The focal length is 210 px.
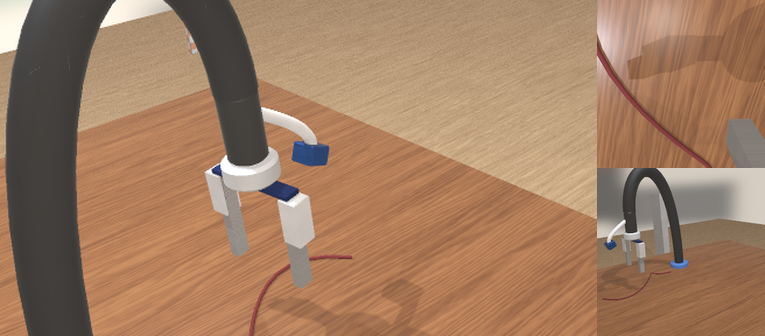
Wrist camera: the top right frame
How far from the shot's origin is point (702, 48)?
0.19m

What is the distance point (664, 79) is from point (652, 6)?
66mm

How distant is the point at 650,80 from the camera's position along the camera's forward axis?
0.19 meters

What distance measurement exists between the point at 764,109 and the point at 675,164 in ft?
0.38

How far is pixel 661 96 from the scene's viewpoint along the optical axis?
0.20 meters

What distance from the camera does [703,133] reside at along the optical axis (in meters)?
0.22

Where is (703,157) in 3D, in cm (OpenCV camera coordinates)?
(2.5, 8.4, 23.4)

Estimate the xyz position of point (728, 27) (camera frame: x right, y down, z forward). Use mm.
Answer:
(42, -49, 182)

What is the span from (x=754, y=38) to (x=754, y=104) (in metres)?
0.07

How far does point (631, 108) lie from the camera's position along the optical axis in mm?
204

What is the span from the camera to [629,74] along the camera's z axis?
0.19m

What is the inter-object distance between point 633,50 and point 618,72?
1.04 inches

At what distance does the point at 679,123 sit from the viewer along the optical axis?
0.21m

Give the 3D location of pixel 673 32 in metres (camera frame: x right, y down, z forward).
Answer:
(-0.007, -0.045, 0.179)

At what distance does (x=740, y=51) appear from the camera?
191 mm

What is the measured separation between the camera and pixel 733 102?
0.690 ft
